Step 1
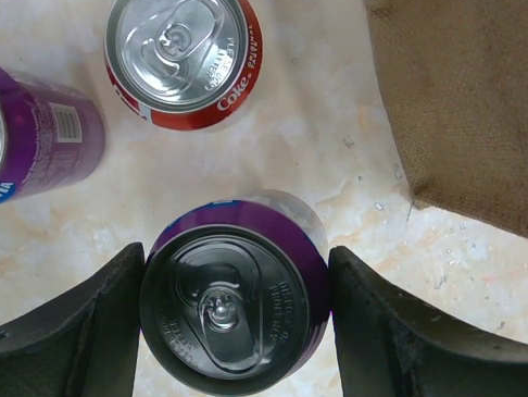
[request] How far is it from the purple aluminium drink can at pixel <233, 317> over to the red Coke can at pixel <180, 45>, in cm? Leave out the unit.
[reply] 10.0
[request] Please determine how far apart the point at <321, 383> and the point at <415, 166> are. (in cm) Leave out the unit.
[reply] 16.2
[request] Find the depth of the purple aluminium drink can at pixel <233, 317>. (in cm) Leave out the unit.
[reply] 12.5
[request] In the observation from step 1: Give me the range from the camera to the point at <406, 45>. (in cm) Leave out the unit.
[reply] 23.2
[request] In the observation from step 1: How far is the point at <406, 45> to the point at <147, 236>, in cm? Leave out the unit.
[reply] 19.5
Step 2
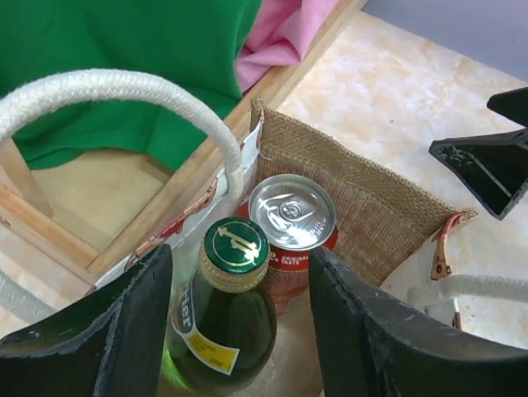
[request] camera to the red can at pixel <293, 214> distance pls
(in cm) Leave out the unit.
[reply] 25.6
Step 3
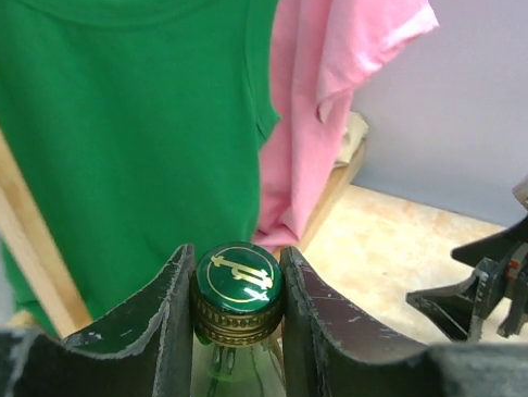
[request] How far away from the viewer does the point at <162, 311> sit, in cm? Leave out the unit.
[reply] 8.6
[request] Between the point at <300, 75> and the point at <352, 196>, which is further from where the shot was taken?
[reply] point at <352, 196>
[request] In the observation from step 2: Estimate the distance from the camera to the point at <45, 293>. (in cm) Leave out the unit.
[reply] 32.4
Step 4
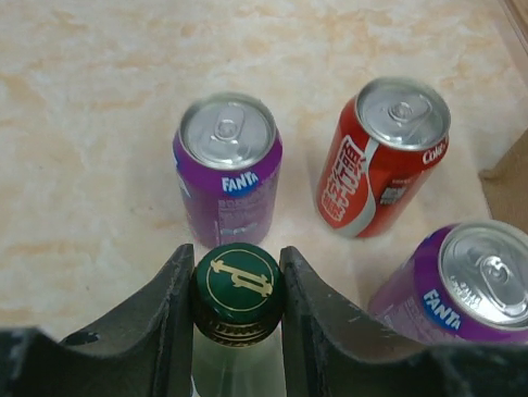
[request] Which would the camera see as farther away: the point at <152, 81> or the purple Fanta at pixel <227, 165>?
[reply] point at <152, 81>
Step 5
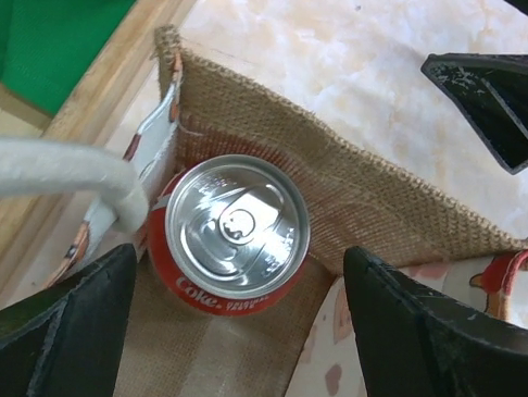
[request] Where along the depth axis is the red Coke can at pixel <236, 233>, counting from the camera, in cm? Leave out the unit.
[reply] 15.1
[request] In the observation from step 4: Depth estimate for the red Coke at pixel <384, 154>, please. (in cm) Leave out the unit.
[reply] 24.1
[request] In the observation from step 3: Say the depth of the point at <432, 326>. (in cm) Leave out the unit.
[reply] 51.3
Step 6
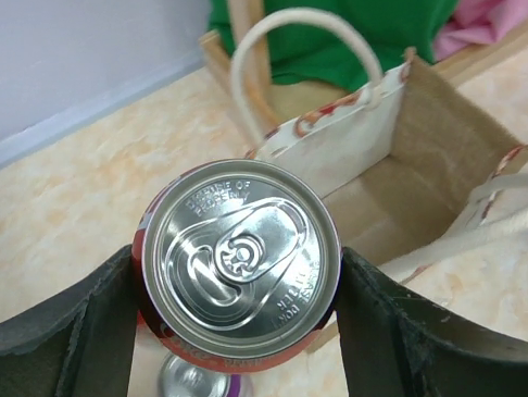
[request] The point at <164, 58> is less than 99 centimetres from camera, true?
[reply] yes
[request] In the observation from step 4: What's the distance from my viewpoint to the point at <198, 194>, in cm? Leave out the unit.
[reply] 24.4
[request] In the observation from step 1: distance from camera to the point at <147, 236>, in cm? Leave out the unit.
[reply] 28.2
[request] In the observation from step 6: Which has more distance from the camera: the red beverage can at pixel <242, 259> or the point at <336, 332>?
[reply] point at <336, 332>
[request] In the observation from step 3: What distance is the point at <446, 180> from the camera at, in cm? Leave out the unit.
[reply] 72.2
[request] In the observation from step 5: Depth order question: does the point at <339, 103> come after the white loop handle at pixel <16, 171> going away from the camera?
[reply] yes
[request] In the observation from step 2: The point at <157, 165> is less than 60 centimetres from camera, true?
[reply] yes
